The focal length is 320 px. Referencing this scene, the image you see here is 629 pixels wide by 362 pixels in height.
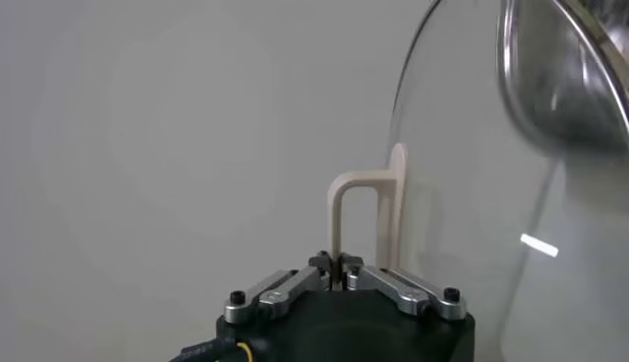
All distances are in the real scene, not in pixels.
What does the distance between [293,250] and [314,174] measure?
0.160m

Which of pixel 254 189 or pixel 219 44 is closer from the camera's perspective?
pixel 219 44

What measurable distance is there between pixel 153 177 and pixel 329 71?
38.5cm

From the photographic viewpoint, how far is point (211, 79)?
0.546 m

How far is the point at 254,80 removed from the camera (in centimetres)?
53.8

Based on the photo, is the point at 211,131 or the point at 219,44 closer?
the point at 219,44

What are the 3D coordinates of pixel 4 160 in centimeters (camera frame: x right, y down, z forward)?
(-62.2, -4.6, 63.5)

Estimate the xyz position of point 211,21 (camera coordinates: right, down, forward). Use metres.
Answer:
(-0.171, -0.262, 0.518)

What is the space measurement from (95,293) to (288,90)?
62.3cm

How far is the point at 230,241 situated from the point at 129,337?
378 mm

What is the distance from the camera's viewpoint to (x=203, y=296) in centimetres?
68.9

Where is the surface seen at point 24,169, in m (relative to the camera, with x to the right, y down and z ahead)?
(-0.586, -0.029, 0.638)

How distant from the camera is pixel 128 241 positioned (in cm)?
66.2

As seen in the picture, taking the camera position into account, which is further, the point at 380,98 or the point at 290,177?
the point at 290,177

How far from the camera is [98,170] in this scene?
2.043 feet

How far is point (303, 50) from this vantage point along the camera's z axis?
51.6 cm

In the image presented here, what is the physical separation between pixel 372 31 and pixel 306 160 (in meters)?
0.233

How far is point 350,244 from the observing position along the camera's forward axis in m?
0.613

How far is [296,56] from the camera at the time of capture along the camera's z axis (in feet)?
1.706

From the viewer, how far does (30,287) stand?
2.358 feet

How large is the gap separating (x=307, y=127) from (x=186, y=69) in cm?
22.8
